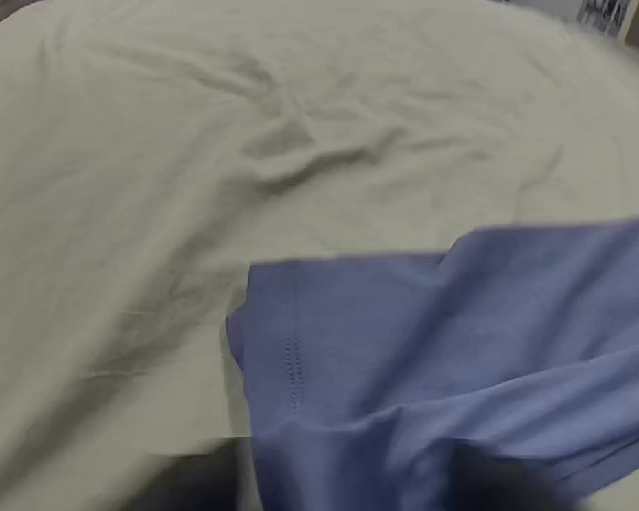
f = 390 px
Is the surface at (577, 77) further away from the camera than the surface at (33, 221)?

yes

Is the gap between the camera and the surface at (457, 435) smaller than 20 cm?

yes

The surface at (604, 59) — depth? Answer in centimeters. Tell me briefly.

Along the camera's viewing axis, the surface at (604, 59) is 66.5 cm out.

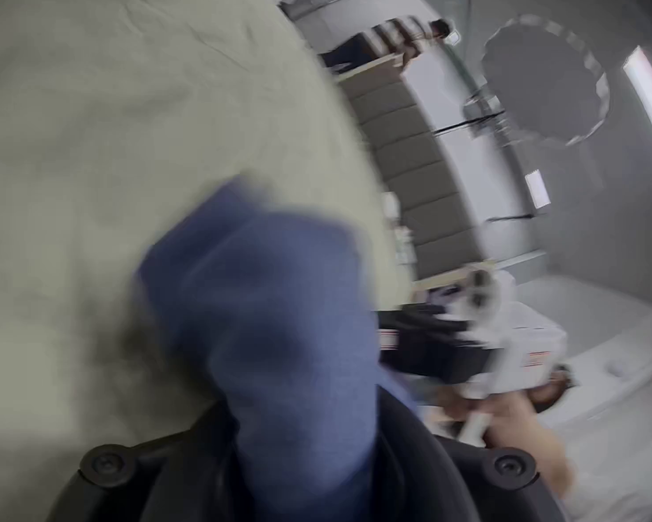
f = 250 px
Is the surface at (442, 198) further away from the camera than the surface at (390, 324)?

yes

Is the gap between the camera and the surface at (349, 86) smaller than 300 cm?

yes

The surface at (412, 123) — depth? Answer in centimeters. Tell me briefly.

Along the camera's viewing axis, the surface at (412, 123) is 102.7 cm out.

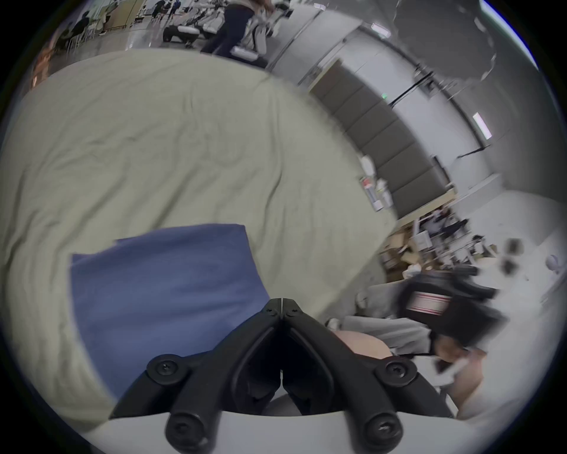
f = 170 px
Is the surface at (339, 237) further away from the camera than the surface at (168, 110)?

yes

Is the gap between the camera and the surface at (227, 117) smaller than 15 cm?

no

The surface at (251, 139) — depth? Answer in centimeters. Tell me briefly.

Along the camera's viewing axis, the surface at (251, 139) is 36.0 cm out.

